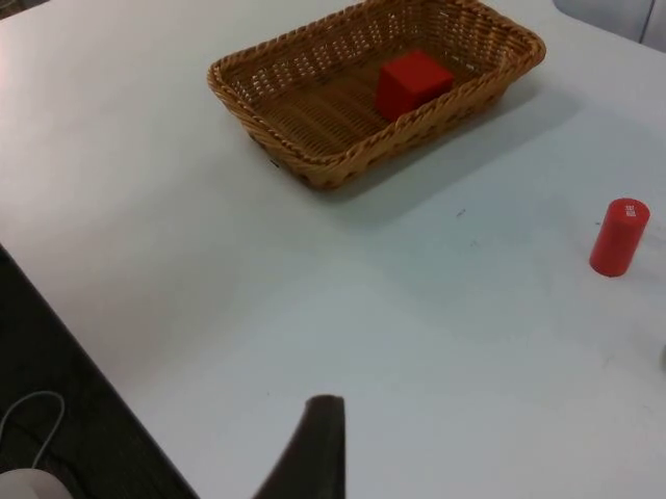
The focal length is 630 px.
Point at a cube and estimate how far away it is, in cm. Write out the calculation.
Location: (413, 82)
Endpoints: (376, 99), (440, 64)
Size in the image = sqrt((440 - 376)**2 + (99 - 64)**2) = 73 px
Physical size ~ 6.7 cm
Distance from the camera = focal length * physical size / size in the image = 630 * 6.7 / 73 = 57.8 cm
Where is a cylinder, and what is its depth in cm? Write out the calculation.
Location: (619, 236)
Endpoints: (604, 276), (634, 199)
Size in the image = sqrt((634 - 604)**2 + (276 - 199)**2) = 83 px
Physical size ~ 6.5 cm
Distance from the camera = focal length * physical size / size in the image = 630 * 6.5 / 83 = 49.3 cm
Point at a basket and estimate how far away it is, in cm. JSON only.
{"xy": [313, 165], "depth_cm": 52.2}
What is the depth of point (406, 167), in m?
0.599
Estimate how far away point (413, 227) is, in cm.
54.7
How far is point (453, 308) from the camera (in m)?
0.487
